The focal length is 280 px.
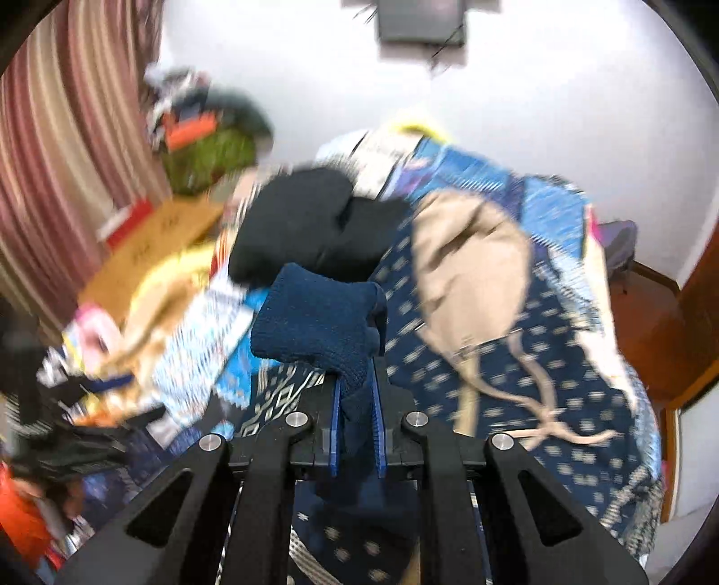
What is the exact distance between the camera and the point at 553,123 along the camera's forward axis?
0.85m

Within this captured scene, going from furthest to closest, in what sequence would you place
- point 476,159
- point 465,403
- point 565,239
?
point 476,159 > point 565,239 > point 465,403

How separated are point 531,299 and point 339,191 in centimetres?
33.9

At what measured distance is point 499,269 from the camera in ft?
0.99

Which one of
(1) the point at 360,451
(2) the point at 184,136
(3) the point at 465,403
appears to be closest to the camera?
(1) the point at 360,451

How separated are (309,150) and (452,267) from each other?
1468 mm

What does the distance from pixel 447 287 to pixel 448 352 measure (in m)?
0.07

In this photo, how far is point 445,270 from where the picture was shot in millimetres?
300

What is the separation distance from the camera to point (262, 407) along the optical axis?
27.7 cm

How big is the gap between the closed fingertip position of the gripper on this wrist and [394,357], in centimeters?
14.7

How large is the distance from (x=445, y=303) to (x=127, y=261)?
83.4 cm

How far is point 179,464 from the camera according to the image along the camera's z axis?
0.171 ft

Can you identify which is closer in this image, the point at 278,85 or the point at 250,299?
the point at 250,299

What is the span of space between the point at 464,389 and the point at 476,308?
9.0 cm

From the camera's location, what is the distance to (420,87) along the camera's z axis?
3.273ft

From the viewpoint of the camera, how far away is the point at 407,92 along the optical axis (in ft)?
3.41

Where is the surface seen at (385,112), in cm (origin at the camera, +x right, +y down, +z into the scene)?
(16.8, -93.8, 115.3)

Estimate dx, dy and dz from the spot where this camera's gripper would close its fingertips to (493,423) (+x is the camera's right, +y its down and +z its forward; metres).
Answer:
(0.120, 0.069, 0.069)

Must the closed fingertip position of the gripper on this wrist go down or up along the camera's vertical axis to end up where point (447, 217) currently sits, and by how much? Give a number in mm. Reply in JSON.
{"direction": "up", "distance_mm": 134}

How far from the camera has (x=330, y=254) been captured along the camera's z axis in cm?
32.5

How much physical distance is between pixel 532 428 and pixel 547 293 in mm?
158

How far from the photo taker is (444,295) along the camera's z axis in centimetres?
29.1

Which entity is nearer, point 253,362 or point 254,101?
point 253,362

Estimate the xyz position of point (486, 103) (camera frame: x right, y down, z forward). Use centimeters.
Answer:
(62.8, -91.2, 93.8)

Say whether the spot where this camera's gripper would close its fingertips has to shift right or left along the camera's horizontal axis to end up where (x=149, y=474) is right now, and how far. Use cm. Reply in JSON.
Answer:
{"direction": "left", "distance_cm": 24.4}

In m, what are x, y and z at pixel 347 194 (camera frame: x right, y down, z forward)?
(-0.008, -0.176, 0.441)

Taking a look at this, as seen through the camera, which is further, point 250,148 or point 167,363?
point 250,148
